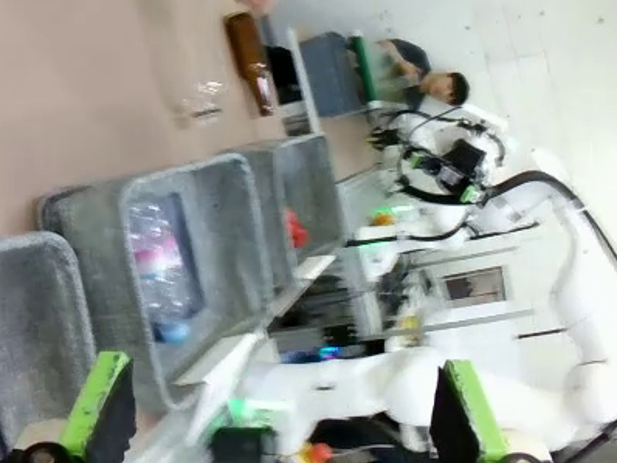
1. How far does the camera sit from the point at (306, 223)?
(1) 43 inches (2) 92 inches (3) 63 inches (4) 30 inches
1
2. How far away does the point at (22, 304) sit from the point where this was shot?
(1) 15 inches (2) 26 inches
1
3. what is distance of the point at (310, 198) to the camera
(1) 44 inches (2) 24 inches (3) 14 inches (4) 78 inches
1
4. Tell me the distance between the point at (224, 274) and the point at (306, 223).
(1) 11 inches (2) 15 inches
2
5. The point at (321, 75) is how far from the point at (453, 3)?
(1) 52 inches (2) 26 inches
1
